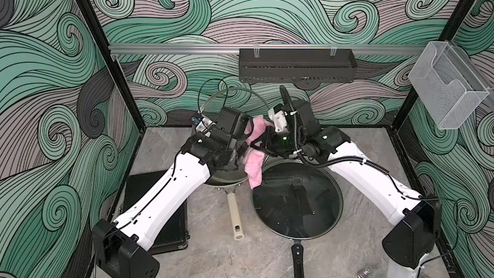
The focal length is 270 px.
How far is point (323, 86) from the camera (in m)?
1.123
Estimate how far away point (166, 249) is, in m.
0.851
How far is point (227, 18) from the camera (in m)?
0.910
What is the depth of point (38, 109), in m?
0.695
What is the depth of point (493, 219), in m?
0.775
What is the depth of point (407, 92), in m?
1.135
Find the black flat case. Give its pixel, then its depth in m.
(173, 230), 0.494 m
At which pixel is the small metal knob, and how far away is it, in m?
(362, 274), 0.804 m
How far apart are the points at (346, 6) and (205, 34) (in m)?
0.488
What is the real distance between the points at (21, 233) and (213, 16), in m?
0.817
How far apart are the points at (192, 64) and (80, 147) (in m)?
0.489
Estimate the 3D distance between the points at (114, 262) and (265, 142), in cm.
40.8
